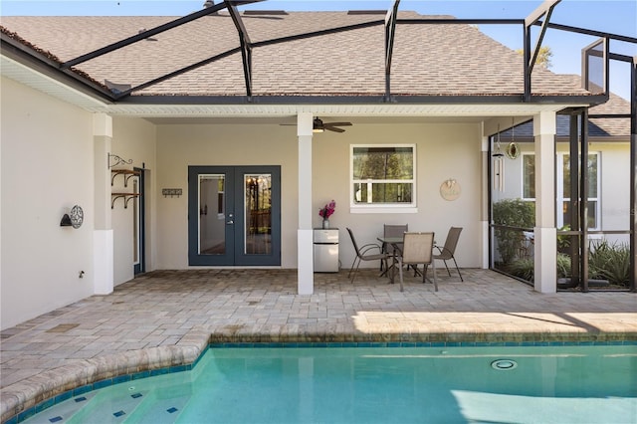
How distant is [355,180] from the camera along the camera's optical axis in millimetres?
9711

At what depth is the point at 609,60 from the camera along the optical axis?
6898 millimetres

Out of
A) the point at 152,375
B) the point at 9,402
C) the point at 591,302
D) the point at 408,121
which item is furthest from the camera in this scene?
the point at 408,121

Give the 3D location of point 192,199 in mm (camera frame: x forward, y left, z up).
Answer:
(9734, 2735, 270)

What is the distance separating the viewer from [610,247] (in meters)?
8.41

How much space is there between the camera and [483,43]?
8.97 m

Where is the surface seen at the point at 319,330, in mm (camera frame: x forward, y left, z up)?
(4941, -16, -1311)

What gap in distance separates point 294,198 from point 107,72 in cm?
425

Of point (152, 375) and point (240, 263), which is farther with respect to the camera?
point (240, 263)

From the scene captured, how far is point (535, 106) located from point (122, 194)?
6862 millimetres

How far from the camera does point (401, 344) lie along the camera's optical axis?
4922mm

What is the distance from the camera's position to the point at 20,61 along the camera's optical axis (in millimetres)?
4457

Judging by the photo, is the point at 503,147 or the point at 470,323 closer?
the point at 470,323

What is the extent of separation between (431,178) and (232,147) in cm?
436

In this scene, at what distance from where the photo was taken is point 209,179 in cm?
979

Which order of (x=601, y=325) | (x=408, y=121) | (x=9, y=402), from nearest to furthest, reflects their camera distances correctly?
(x=9, y=402) < (x=601, y=325) < (x=408, y=121)

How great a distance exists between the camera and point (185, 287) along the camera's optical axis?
7668 millimetres

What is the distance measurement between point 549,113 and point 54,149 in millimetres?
7246

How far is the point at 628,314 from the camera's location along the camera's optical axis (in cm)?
562

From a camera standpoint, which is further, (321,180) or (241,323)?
(321,180)

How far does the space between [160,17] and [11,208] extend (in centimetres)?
759

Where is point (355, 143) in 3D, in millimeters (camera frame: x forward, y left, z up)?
(9695, -807, 1475)

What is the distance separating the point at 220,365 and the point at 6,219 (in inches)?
115
